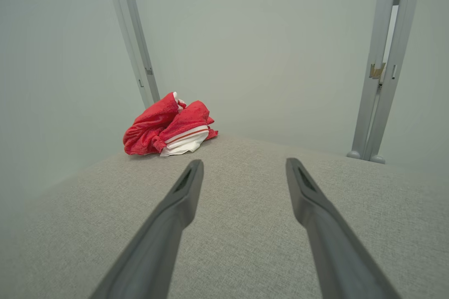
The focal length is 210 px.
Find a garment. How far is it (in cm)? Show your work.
Position in the image: (169, 131)
Edge pixels: (135, 154), (205, 105)
Apparent size = sqrt((205 - 135)^2 + (154 - 105)^2) = 85 px
Actual size ≈ 19.0 cm
Depth = focal length * actual size / apparent size = 210 * 19.0 / 85 = 46.9 cm
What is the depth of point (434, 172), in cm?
55.1
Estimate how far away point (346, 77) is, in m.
0.58
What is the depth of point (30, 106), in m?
0.67
